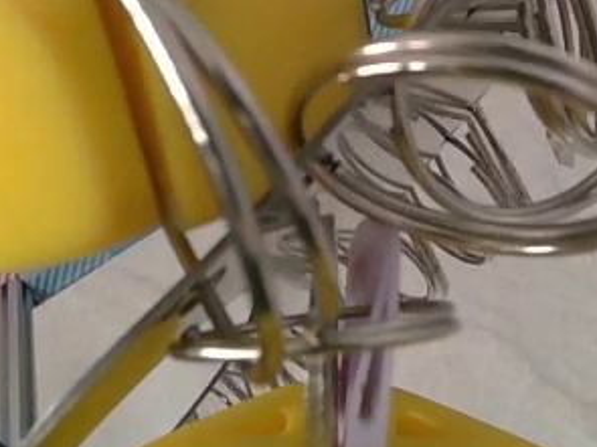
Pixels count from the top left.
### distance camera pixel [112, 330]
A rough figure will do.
72 centimeters

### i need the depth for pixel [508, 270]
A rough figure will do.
56 centimeters

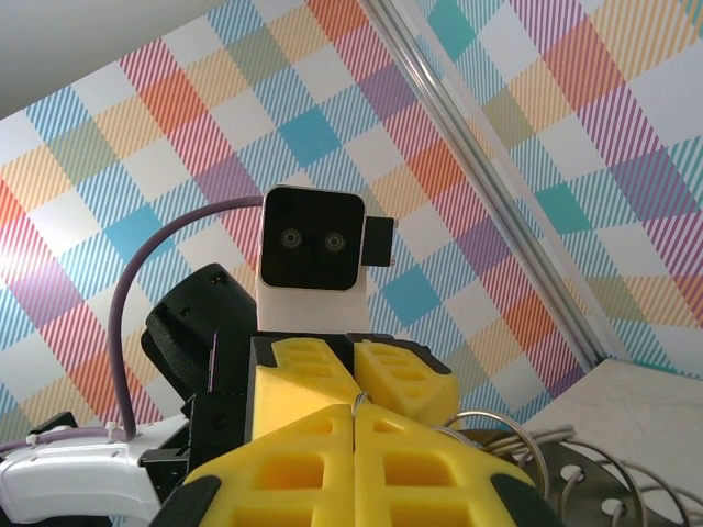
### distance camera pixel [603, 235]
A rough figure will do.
66 centimeters

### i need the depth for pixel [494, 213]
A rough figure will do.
84 centimeters

